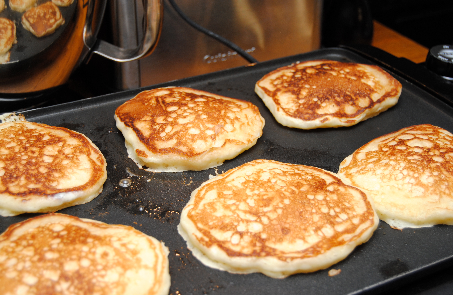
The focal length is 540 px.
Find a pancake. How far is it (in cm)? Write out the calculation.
Location: (275, 219)
Endpoints: (180, 222), (376, 215)
Size in pixels = √((376 − 180)² + (222 − 215)²) = 196 px
Actual size ≈ 11.2 cm
Distance from the camera = focal length × actual size / size in pixels = 540 × 11.2 / 196 = 30.9 cm
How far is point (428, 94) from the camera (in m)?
0.409
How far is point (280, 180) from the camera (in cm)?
32.9
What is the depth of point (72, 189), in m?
0.319
